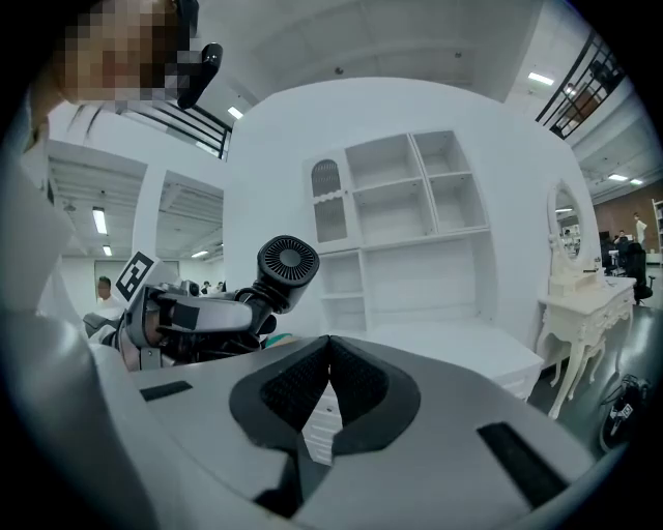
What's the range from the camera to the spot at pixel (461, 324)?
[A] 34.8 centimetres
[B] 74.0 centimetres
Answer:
B
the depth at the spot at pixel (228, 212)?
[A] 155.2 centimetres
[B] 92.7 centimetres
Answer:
A
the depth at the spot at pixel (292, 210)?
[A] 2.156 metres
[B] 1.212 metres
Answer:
B
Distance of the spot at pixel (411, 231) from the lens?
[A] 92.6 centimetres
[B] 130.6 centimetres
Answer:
A
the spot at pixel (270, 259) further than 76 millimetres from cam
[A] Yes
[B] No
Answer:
A
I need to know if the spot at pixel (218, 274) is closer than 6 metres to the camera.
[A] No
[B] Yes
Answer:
B
